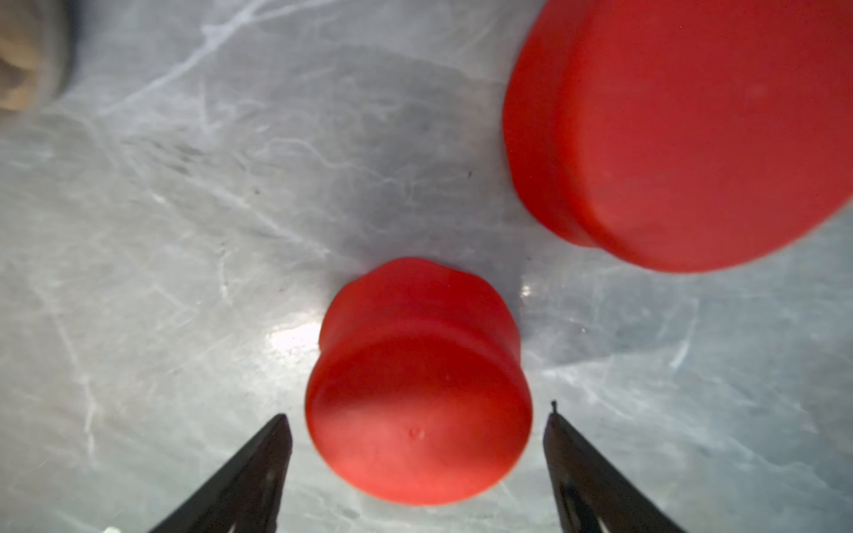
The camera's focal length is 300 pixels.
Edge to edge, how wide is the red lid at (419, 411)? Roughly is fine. 6 centimetres
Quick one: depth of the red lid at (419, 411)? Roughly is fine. 8 centimetres
